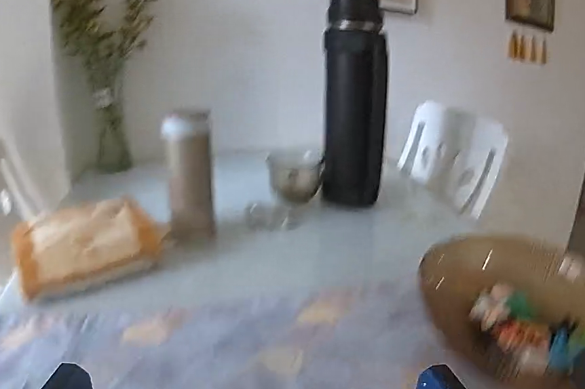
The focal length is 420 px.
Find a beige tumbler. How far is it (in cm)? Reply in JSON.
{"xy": [184, 129], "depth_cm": 54.5}
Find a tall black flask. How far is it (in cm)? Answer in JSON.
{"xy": [354, 41], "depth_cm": 60.5}
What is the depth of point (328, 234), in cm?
64.6
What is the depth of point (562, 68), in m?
1.126
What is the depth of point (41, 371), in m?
0.374
